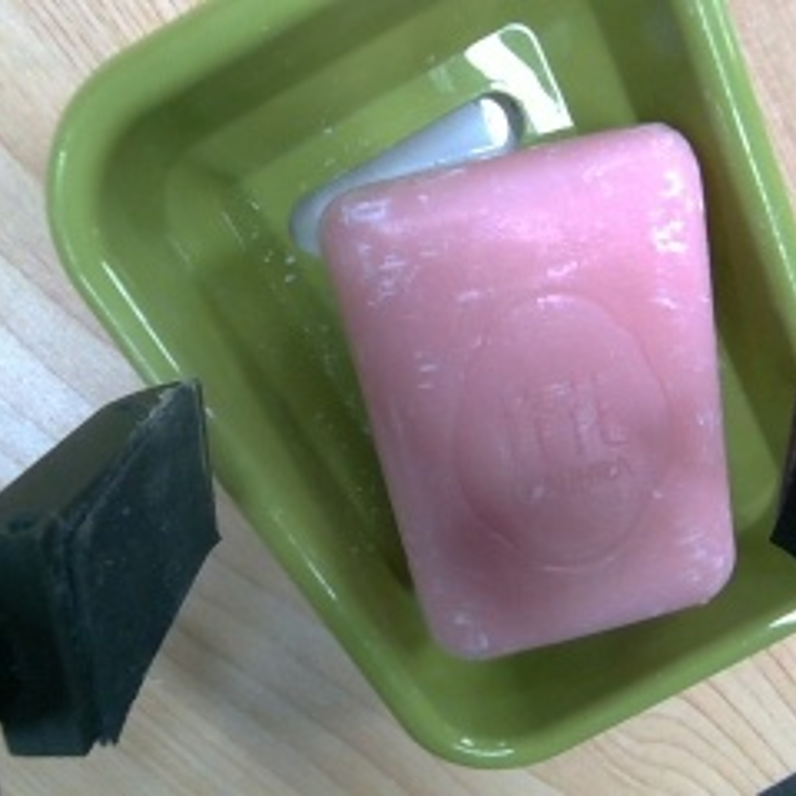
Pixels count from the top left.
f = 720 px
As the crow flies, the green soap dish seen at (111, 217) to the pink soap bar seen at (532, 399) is 0.060 meters.
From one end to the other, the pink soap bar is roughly 0.068 meters.
